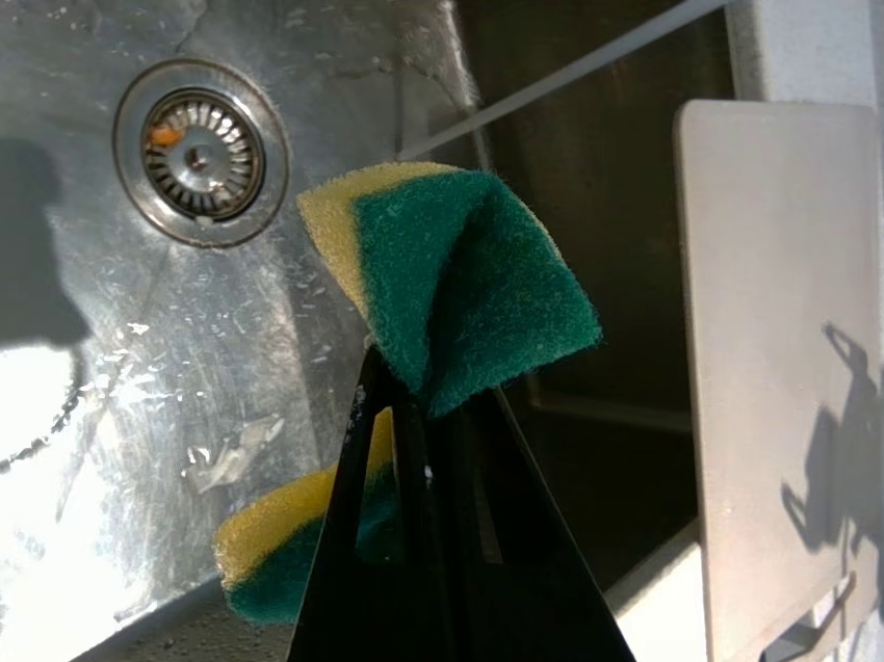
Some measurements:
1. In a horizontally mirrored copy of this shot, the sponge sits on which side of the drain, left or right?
left
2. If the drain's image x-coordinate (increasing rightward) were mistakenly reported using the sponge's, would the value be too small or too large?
too large
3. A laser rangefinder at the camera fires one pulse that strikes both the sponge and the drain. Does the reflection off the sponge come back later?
no
